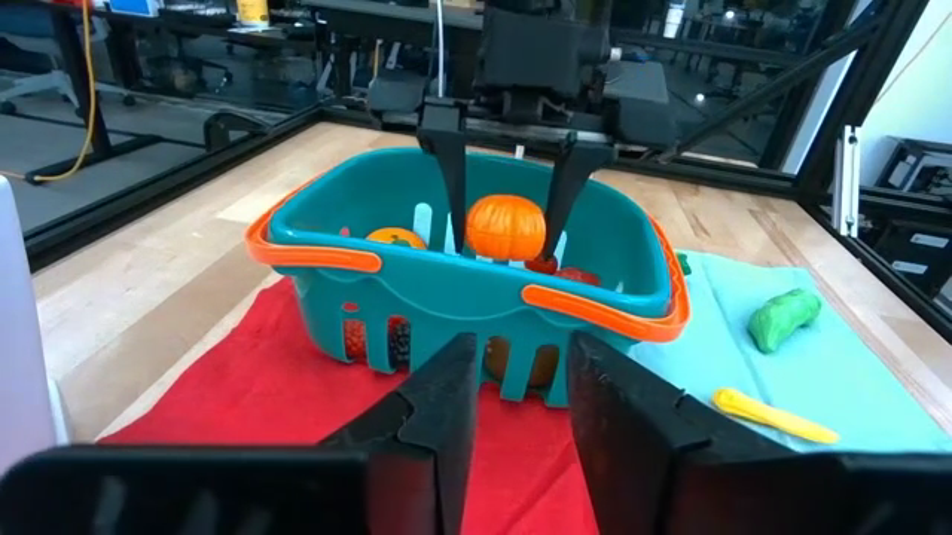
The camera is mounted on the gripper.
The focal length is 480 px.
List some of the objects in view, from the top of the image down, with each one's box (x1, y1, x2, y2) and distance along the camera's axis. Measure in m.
- teal plastic basket: [245, 149, 690, 407], 0.230 m
- white plastic container: [0, 175, 67, 474], 0.181 m
- orange toy fruit: [367, 227, 427, 250], 0.345 m
- light blue cloth: [629, 253, 952, 453], 0.351 m
- red cloth: [101, 279, 596, 535], 0.278 m
- green toy pepper: [748, 288, 821, 354], 0.371 m
- red toy fruit: [344, 320, 367, 361], 0.275 m
- orange toy fruit: [485, 337, 559, 388], 0.269 m
- yellow plastic utensil: [713, 388, 839, 444], 0.302 m

